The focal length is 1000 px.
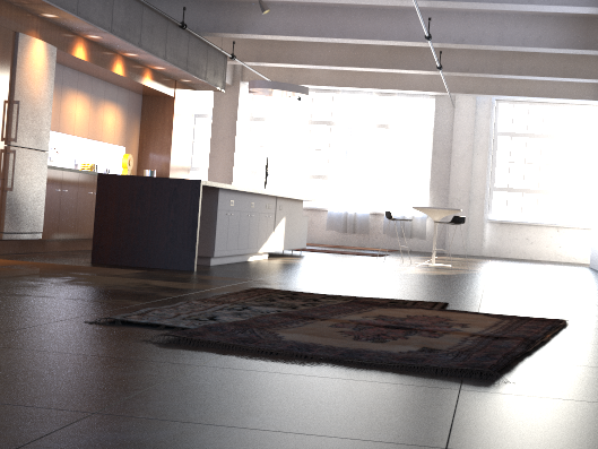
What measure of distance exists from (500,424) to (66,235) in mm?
10073

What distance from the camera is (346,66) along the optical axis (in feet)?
60.7

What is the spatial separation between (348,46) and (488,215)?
7.08 m

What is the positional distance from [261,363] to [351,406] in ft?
3.13

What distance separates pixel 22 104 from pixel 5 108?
0.28 m

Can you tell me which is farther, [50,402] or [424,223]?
[424,223]

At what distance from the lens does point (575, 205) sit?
2337cm

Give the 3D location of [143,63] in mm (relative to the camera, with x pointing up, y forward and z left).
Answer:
(2358, 14813, 2281)

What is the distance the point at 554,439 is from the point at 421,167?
68.1ft

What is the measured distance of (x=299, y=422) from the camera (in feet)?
10.6

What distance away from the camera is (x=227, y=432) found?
303 cm

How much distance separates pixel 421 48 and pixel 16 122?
914 centimetres

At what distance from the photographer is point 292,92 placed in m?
16.3

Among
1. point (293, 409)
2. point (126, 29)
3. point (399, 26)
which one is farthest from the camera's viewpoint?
point (399, 26)

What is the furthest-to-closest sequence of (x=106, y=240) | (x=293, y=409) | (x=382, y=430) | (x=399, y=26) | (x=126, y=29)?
(x=399, y=26) → (x=126, y=29) → (x=106, y=240) → (x=293, y=409) → (x=382, y=430)

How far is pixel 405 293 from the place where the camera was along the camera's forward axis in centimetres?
938

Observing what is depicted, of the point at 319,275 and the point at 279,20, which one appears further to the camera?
the point at 279,20

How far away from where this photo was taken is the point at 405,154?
78.4 ft

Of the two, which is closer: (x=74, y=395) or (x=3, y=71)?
(x=74, y=395)

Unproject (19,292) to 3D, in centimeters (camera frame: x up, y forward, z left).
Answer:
(-46, 702, 191)

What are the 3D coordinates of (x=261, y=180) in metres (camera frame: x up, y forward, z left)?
(0.98, 22.17, 0.81)

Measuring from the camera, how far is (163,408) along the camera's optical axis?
3.33 metres

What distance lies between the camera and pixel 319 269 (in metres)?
12.6
